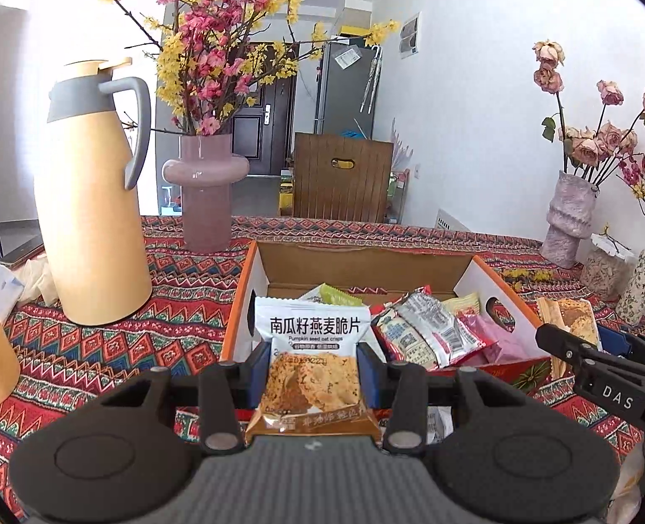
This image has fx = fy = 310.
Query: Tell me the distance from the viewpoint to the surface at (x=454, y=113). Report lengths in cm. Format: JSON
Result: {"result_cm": 144}
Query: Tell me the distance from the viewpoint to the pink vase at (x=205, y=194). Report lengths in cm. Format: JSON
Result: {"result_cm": 48}
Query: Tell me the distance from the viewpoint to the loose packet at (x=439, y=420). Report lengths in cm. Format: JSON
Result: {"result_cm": 22}
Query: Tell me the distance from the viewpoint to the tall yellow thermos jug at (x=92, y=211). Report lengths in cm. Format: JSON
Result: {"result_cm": 26}
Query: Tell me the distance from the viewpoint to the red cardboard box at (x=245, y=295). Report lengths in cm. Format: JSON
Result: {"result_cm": 30}
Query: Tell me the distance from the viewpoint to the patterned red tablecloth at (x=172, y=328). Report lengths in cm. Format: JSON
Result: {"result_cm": 33}
